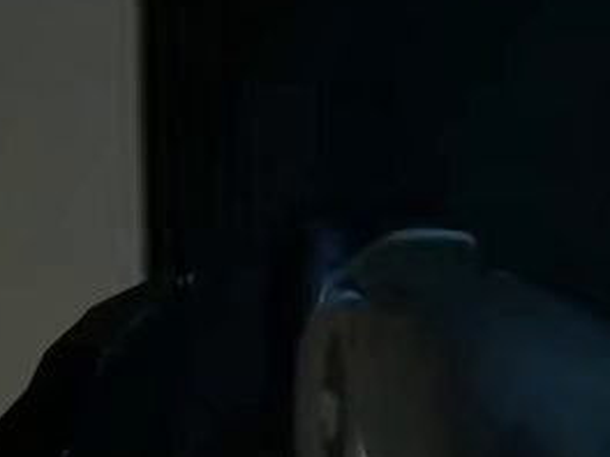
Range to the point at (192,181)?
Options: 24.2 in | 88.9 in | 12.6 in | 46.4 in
24.2 in
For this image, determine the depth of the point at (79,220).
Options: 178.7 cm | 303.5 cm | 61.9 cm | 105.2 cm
61.9 cm
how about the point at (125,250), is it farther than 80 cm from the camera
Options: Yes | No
No
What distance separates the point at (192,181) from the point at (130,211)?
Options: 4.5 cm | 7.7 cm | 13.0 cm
4.5 cm
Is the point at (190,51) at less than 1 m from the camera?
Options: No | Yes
Yes
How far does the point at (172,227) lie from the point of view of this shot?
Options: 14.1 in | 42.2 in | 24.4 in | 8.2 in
24.4 in
